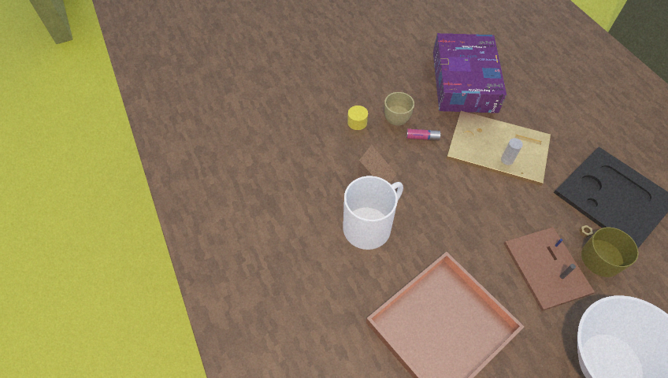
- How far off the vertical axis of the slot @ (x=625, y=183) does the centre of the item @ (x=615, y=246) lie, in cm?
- 18.3 cm
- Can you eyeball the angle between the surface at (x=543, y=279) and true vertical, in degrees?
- 90 degrees
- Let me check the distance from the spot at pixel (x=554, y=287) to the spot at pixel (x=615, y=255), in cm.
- 14.3 cm
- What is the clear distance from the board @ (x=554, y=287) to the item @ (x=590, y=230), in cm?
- 4.6 cm
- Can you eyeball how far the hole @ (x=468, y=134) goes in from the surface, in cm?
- 0.3 cm
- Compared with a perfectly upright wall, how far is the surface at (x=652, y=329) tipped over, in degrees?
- 23 degrees
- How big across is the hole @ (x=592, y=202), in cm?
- 2.1 cm
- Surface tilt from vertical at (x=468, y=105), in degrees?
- 0 degrees
